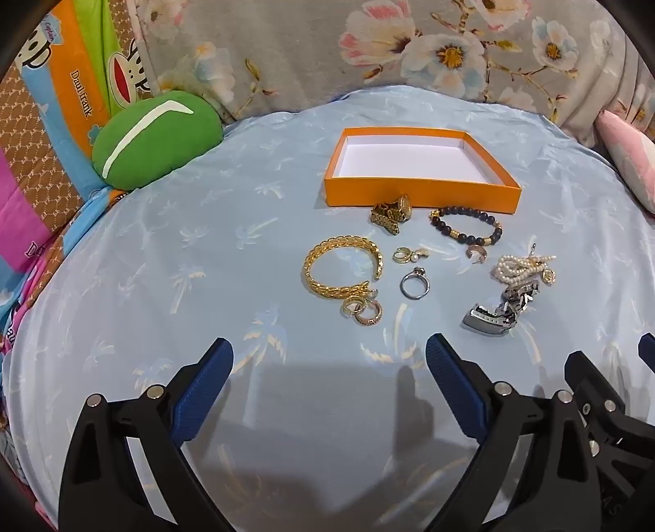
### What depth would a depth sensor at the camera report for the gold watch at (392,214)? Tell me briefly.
Close to 220 mm.

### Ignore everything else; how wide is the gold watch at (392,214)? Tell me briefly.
29 mm, roughly.

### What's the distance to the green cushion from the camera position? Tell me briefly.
The green cushion sits about 431 mm away.

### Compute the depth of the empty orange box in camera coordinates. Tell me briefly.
About 226 mm.

